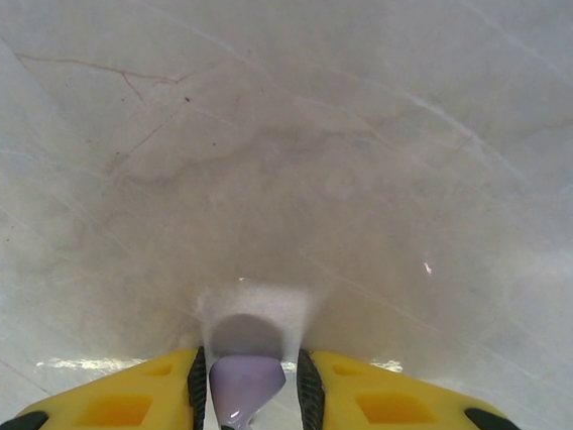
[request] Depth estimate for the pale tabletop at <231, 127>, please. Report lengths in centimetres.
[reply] That's 6.8 cm.
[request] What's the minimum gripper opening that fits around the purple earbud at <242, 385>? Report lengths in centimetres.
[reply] Probably around 1.4 cm.
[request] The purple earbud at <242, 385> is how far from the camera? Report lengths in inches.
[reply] Roughly 3.4 in from the viewpoint.
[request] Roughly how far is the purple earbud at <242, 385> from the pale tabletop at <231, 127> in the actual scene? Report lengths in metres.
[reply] Estimated: 0.054 m.
